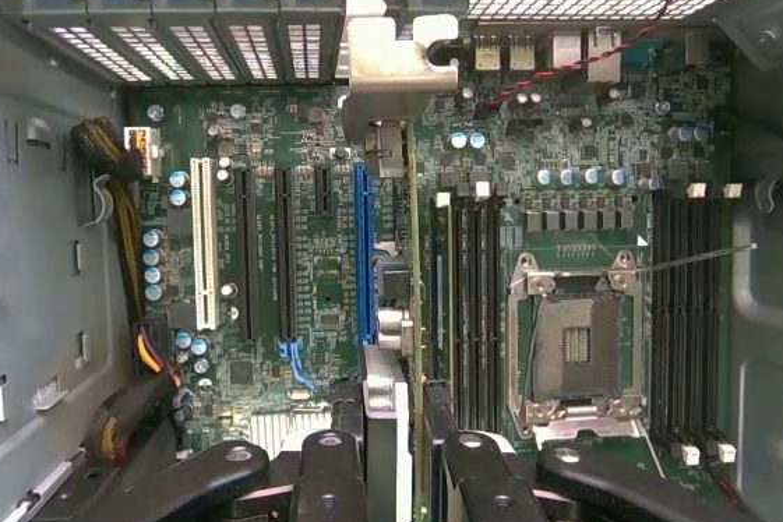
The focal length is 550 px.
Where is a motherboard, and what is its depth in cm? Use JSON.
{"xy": [278, 244], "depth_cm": 28.5}
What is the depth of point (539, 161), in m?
0.294
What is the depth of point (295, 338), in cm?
28.3
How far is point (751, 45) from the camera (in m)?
0.243
